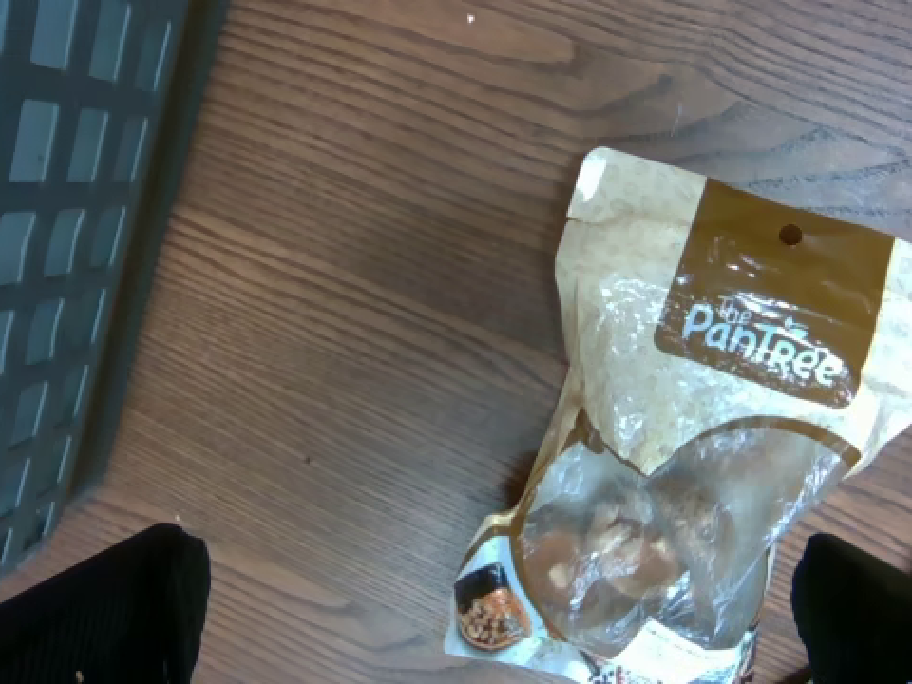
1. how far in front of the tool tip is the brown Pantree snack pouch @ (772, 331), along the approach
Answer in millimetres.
The brown Pantree snack pouch @ (772, 331) is 121 mm ahead.
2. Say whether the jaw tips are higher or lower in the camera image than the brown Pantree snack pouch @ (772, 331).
The jaw tips are lower in the camera image.
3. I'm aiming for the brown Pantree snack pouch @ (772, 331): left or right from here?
For the brown Pantree snack pouch @ (772, 331), it's right.
